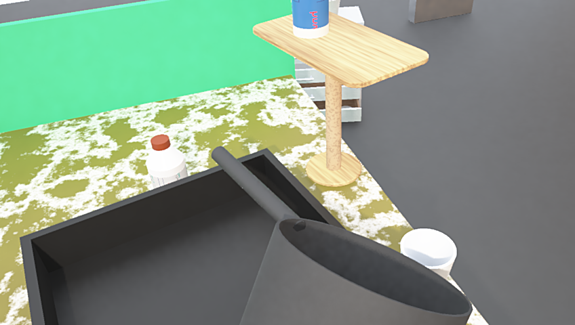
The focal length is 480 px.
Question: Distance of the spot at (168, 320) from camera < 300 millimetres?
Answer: nope

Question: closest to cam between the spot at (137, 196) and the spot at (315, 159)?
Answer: the spot at (137, 196)

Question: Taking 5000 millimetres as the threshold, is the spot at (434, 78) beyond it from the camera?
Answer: nope

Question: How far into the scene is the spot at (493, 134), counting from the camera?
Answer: 2100 millimetres

